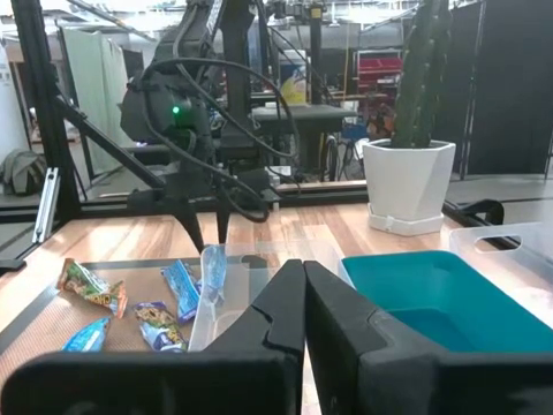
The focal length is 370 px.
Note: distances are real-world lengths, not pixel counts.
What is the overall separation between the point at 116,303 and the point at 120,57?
3.53 metres

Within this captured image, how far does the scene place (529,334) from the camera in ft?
0.98

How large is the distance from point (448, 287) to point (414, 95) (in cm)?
31.6

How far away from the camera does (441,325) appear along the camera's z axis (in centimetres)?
38.9

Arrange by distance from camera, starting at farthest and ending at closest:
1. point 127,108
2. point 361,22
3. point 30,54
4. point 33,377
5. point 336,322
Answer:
point 361,22 → point 30,54 → point 127,108 → point 336,322 → point 33,377

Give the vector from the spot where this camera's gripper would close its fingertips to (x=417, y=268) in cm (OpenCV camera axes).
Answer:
(14.5, 4.6, 29.8)

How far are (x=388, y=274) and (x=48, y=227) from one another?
0.58 meters

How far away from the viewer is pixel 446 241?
597 millimetres

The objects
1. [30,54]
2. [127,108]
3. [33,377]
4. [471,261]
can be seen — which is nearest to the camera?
[33,377]

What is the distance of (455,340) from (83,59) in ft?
11.42

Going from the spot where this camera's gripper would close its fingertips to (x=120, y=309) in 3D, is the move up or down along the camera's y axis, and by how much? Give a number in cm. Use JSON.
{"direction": "down", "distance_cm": 9.8}

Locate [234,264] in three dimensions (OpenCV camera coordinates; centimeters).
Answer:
(-5.9, 7.9, 52.2)

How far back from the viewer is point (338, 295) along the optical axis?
81 millimetres

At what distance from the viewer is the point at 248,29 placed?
66.1cm

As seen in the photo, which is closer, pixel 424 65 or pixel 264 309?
pixel 264 309

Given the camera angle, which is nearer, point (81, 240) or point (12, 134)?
point (81, 240)

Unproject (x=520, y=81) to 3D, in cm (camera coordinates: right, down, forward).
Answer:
(213.7, -110.7, 333.4)

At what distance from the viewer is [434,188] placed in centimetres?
61.3

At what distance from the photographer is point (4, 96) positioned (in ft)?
10.94

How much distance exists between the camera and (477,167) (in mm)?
3586

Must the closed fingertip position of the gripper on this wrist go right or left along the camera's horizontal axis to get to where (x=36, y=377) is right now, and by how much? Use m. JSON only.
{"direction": "left", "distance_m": 0.030}

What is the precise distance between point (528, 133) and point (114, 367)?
4.19m

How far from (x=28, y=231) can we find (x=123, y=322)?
1.305ft

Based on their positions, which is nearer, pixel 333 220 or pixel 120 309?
pixel 120 309

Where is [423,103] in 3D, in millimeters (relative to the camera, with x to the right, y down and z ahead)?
(226, -160, 583)

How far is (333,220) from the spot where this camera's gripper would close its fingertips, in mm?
594

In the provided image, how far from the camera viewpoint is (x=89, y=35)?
305.1 cm
